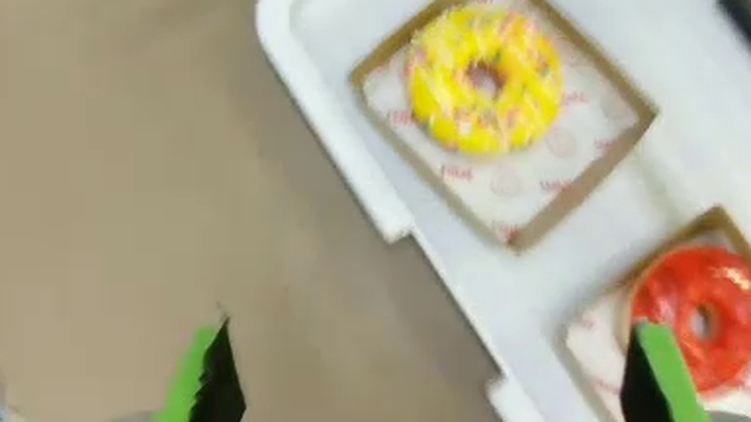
From the viewpoint of someone facing the lens, which side is the yellow donut seen at (474,42) on when compared to the red donut seen at (699,290), right or left?
=> right
To tow the red donut seen at (699,290) toward the nearer side edge of the picture, do you pull it left?
=> no
